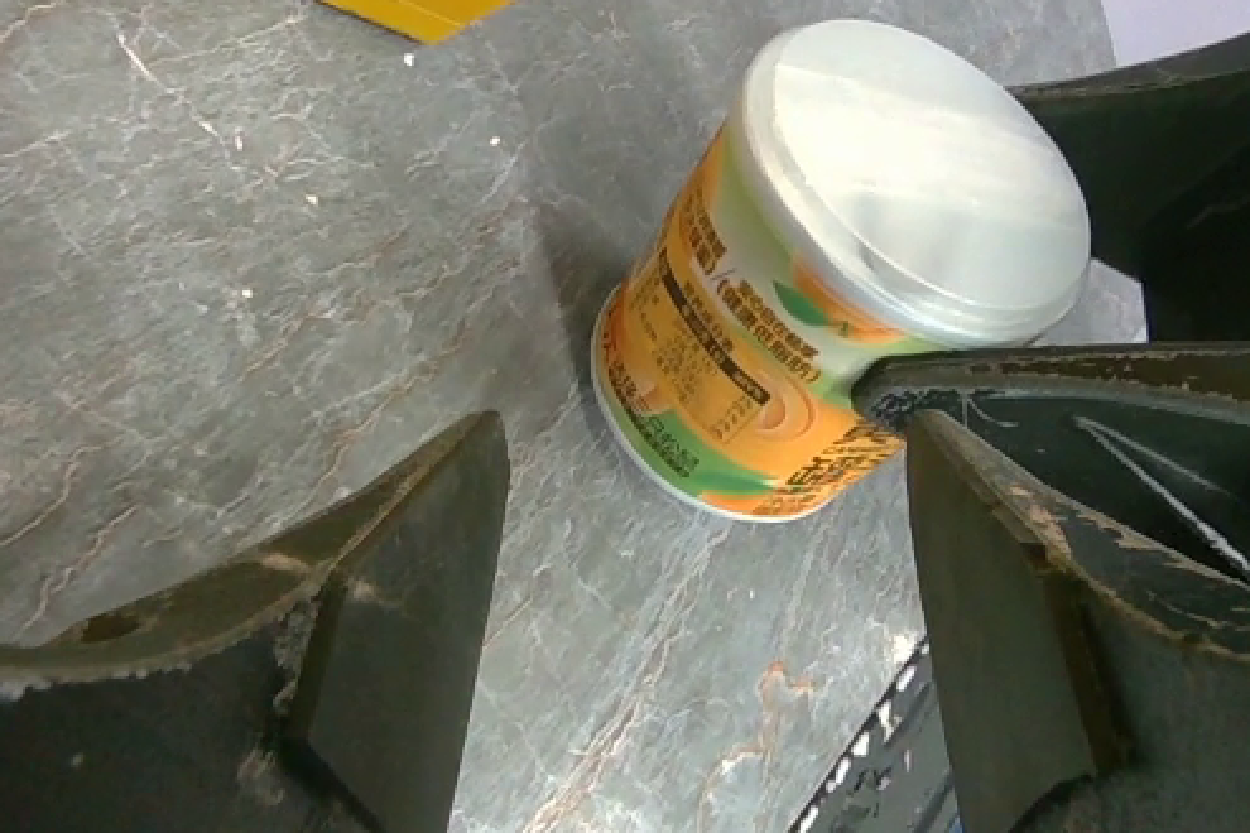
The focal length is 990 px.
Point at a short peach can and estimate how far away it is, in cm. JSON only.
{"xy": [880, 208], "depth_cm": 16.8}
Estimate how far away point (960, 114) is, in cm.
19.3
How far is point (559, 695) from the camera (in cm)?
21.2
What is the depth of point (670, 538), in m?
0.248
